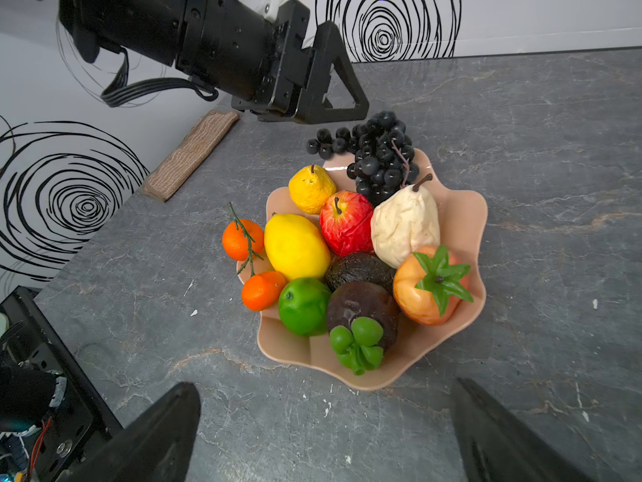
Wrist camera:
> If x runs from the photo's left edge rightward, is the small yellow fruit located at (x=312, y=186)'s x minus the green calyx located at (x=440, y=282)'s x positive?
no
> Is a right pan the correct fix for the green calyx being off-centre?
yes
